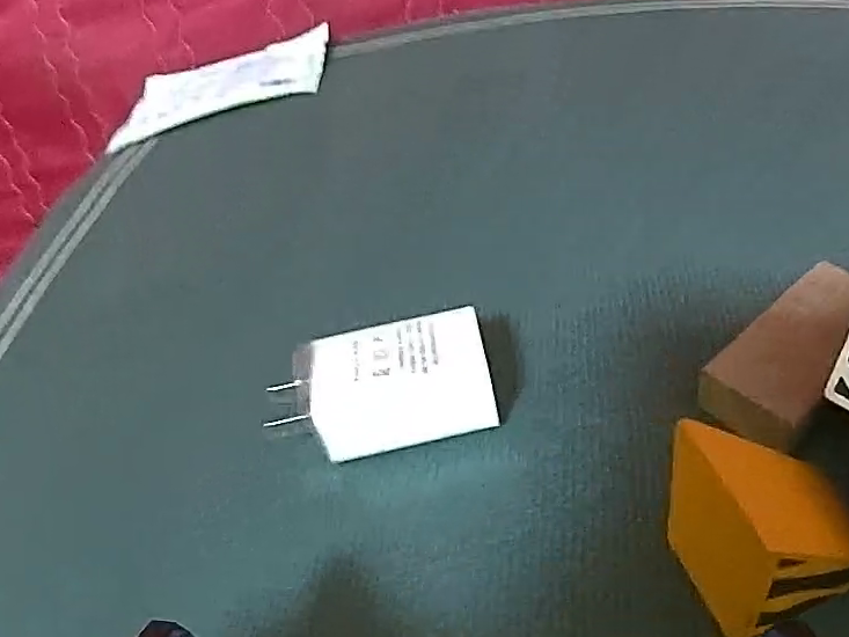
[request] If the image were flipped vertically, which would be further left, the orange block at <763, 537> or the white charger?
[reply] The white charger.
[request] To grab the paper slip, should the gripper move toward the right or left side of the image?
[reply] Left.
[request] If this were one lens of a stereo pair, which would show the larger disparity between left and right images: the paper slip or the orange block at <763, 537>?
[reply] The orange block.
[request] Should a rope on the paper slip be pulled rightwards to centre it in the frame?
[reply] Yes.
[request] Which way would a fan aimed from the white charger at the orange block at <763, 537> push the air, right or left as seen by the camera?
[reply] Right.
